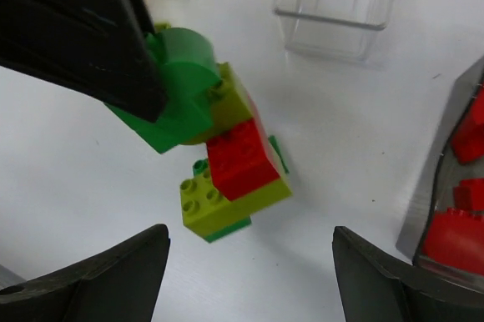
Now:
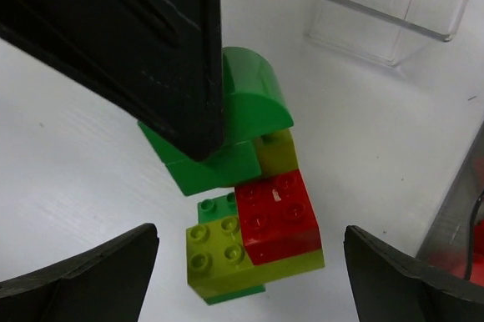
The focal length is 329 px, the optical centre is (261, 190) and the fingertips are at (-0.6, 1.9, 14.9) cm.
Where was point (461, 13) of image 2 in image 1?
[390, 7]
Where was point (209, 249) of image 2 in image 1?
[196, 196]
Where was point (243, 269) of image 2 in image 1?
[222, 205]
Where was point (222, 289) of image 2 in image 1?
[214, 227]
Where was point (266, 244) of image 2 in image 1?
[230, 180]
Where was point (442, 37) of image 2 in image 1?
[379, 27]
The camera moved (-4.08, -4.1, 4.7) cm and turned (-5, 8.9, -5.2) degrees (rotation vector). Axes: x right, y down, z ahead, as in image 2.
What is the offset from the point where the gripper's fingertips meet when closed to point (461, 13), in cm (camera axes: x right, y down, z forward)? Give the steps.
Same point in image 1: (390, 7)
Lens distortion: small
With the camera's turn undone = (390, 7) rotated by (5, -8.9, 5.2) degrees = (356, -11)
Parallax in x = 356 - 461 = -105 px
Pixels from centre = 356 - 261 = 95 px
Depth = (focal length * move right - pixels from centre * move ahead) / parallax = (329 * (-4.08) - 95 * 4.7) / (-105) = (-1342.32 - 446.5) / (-105) = -1788.82 / (-105) = 17.0 cm
Right of the camera ≈ 10.5 cm
Down from the camera ≈ -9.3 cm
From the fingertips = (right, down, depth) - fingertips = (10.5, -9.3, 17.0) - (-0.6, 1.9, 14.9) = (11.1, -11.2, 2.1) cm
Between the fingers? no
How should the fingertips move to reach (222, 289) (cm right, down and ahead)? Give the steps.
Same point in image 1: (214, 227)
Lens distortion: small
With the camera's turn undone = (214, 227) rotated by (5, -8.9, 5.2) degrees = (159, 192)
Parallax in y = 192 - 289 = -97 px
Pixels from centre = 192 - 190 = 2 px
Depth = (focal length * move down - pixels from centre * move ahead) / parallax = (329 * (-4.1) - 2 * 4.7) / (-97) = (-1348.9 - 9.4) / (-97) = -1358.3 / (-97) = 14.0 cm
Right of the camera = (x - centre x) * depth / focal length = (222 - 261) * 14.0 / 329 = -1.7 cm
Down from the camera = (y - centre y) * depth / focal length = (289 - 190) * 14.0 / 329 = 4.2 cm
From the fingertips = (right, down, depth) - fingertips = (-1.7, 4.2, 14.0) - (-0.6, 1.9, 14.9) = (-1.1, 2.3, -0.9) cm
Between the fingers? yes
